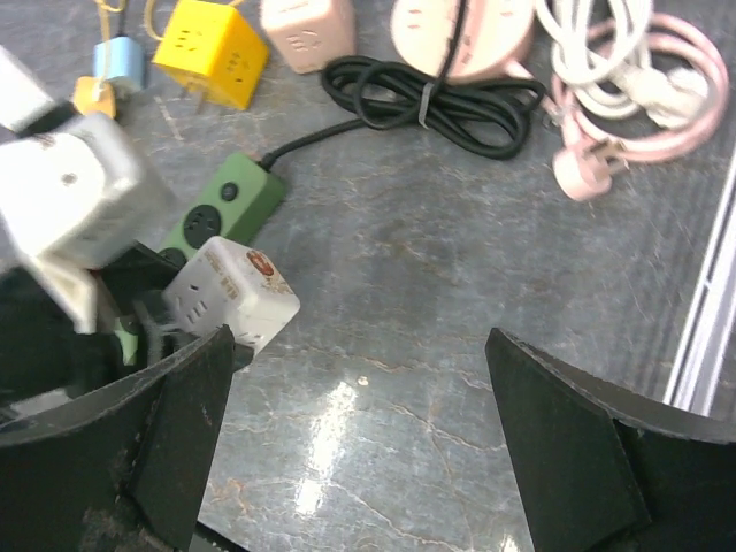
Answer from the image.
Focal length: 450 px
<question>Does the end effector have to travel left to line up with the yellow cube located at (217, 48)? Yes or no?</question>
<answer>Yes</answer>
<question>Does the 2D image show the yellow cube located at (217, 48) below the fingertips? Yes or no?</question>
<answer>No</answer>
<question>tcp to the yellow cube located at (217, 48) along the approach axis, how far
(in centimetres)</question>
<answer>28.1</answer>
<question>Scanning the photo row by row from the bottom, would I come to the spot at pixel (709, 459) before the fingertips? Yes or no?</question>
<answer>Yes</answer>
